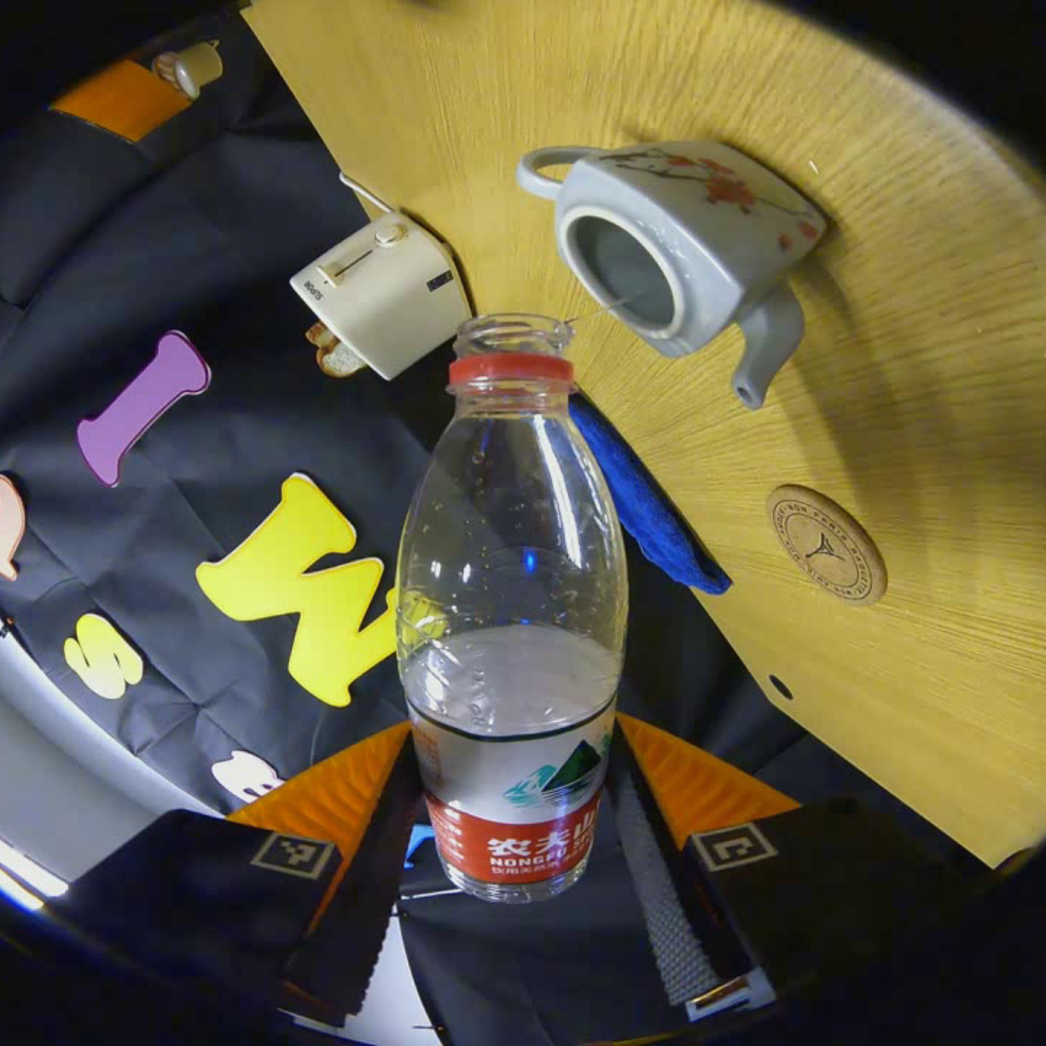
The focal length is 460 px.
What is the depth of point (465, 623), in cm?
9.7
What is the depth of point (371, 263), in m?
0.333
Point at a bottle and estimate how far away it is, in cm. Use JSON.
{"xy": [510, 549], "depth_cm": 9.6}
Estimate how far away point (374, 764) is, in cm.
10.4
